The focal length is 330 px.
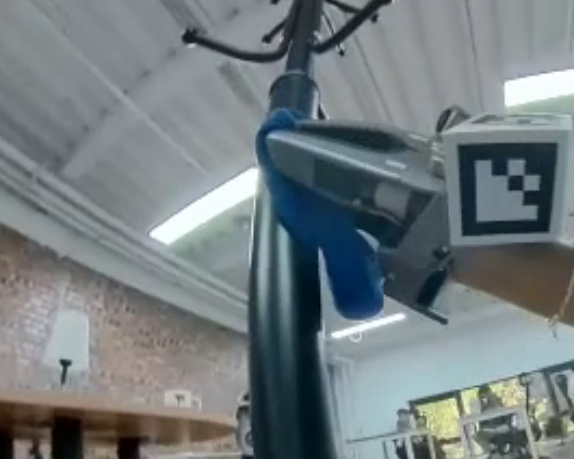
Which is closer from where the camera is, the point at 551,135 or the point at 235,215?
the point at 551,135

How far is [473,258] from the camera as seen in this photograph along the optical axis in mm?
191

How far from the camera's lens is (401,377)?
15.164 feet

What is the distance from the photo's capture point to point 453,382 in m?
4.103

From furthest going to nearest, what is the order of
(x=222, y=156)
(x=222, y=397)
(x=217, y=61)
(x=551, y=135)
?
1. (x=222, y=397)
2. (x=222, y=156)
3. (x=217, y=61)
4. (x=551, y=135)

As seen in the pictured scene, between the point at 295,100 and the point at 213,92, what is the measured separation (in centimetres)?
244.8

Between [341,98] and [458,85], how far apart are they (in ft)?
2.932

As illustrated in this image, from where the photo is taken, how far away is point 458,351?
429.1 cm

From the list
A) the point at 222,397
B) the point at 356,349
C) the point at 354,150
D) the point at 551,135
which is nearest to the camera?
the point at 551,135

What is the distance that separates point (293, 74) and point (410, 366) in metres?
5.170

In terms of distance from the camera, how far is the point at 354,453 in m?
4.245

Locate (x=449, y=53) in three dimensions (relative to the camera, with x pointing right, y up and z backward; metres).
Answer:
(1.007, 1.328, -2.118)

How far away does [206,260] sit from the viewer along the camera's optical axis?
3.868 meters

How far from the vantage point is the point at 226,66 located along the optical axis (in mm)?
2420

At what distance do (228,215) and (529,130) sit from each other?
3587mm

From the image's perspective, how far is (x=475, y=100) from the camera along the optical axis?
2.363 metres

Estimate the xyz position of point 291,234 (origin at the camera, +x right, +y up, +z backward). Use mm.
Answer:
(3, -4, -254)

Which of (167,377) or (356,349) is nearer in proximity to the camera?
(167,377)

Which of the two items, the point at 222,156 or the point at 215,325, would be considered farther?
the point at 215,325

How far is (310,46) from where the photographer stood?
44.4cm

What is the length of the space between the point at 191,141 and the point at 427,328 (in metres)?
4.193

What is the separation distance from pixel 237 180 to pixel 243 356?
288.3cm

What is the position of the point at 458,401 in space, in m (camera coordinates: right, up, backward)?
(2.335, -2.524, -3.885)
